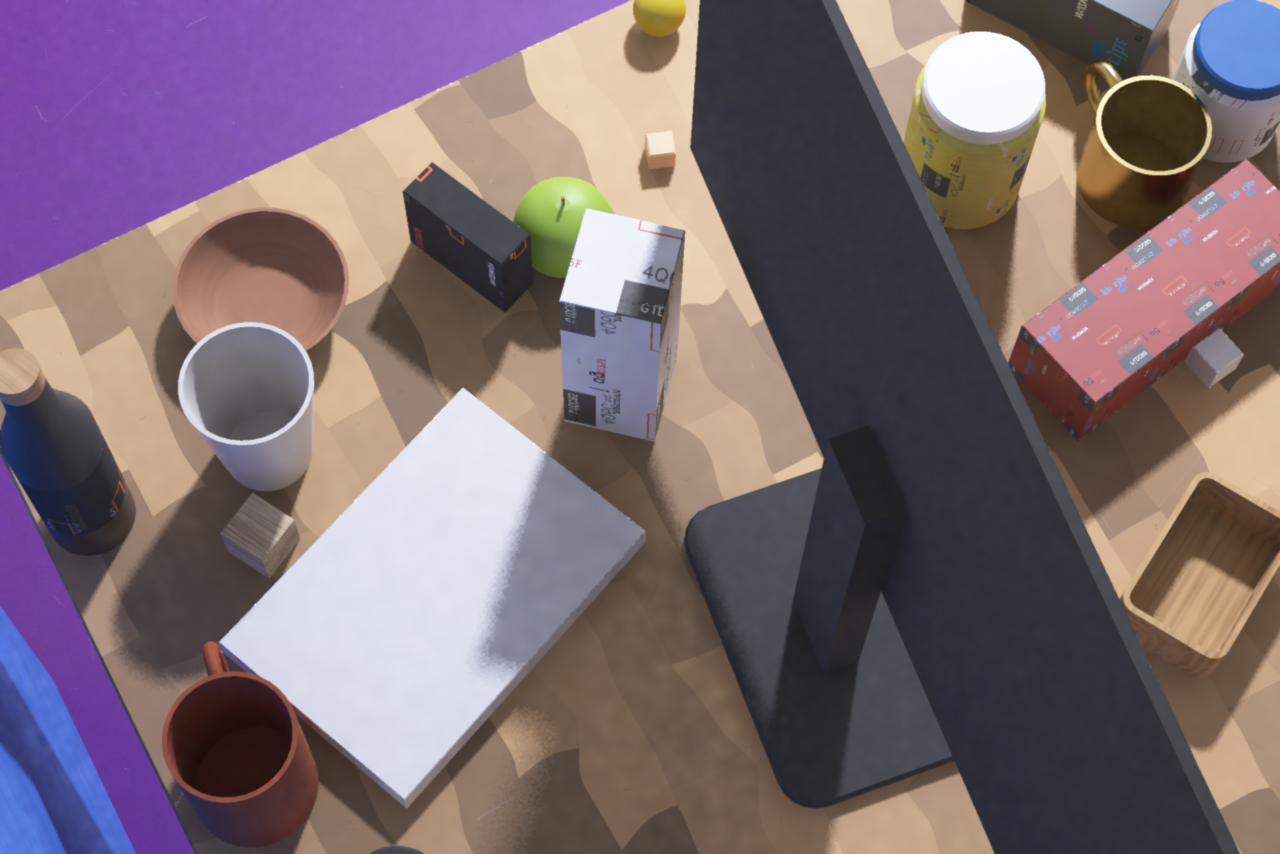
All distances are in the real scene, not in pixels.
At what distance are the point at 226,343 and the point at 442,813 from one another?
338 millimetres

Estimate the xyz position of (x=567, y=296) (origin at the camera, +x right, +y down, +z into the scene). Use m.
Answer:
(-0.045, -0.081, 1.464)

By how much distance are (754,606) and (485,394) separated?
243 mm

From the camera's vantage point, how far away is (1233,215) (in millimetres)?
1631

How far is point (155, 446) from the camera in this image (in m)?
1.621

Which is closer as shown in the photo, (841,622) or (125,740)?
(841,622)

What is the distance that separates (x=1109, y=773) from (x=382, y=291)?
74.1 cm

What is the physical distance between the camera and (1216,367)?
5.339 feet

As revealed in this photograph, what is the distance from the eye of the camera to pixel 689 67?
5.738 ft

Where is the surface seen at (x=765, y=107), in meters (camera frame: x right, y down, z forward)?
(0.071, -0.181, 1.331)

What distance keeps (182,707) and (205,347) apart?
0.798 ft

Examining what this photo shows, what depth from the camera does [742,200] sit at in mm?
1460

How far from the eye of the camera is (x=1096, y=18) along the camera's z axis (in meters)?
1.702

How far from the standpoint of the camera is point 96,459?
1485mm

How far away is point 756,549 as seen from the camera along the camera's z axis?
1.585m

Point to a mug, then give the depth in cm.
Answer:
(1144,141), 172.4 cm

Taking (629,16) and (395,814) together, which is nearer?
(395,814)

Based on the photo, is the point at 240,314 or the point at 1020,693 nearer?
the point at 1020,693
